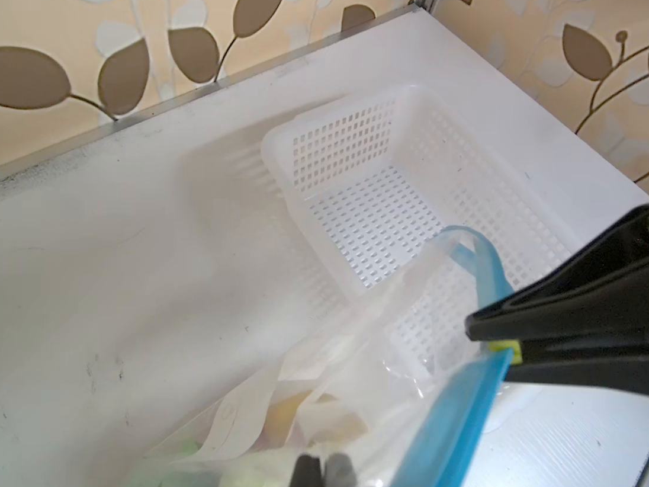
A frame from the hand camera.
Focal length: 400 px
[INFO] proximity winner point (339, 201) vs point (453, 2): point (339, 201)
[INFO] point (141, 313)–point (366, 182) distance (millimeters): 326
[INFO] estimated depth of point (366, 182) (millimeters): 558
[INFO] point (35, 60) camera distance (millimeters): 438
